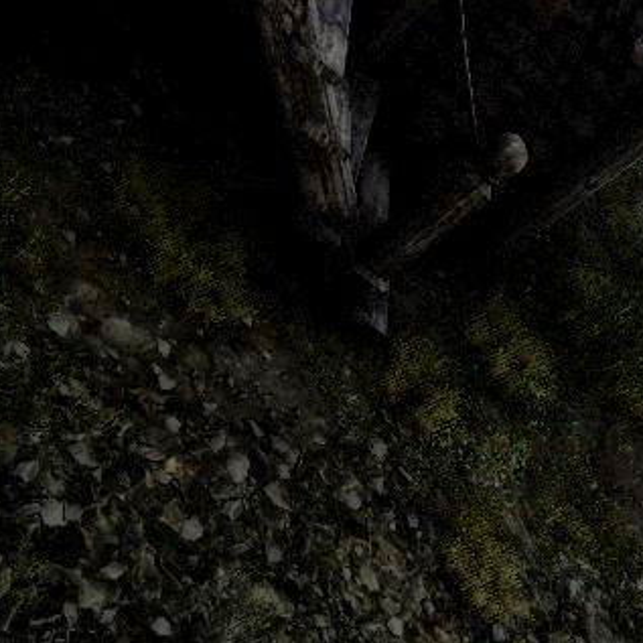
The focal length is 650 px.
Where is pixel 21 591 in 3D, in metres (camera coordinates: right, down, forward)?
(-1.37, 1.23, 2.68)

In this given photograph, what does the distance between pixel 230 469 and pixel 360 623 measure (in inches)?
51.6

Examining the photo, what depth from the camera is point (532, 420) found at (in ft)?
21.9

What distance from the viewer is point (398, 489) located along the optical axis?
498 cm

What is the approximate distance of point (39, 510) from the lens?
2.93 metres

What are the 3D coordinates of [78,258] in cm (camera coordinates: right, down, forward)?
(-155, -38, 405)

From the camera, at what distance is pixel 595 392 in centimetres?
755

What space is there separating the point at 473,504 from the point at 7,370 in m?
4.04

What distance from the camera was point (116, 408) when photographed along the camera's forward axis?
3.61 metres

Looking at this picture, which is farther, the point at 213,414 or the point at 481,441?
the point at 481,441

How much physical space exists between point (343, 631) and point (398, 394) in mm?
2235

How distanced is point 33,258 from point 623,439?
6.54 metres

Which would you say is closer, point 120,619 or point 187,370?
point 120,619

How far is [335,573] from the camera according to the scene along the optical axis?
13.4ft

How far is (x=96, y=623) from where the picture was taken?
2832 mm

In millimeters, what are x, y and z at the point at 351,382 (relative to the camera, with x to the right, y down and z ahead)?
(225, 530, 5360)

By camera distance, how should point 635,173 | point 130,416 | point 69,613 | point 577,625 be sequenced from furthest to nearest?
point 635,173 > point 577,625 > point 130,416 > point 69,613

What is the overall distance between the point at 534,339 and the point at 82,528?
5.46m

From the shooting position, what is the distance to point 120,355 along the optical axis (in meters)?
3.85

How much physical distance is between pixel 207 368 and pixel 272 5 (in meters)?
2.18

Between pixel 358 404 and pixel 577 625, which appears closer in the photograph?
pixel 358 404

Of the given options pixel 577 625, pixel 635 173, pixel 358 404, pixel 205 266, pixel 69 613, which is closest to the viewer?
pixel 69 613

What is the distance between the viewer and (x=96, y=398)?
351 cm
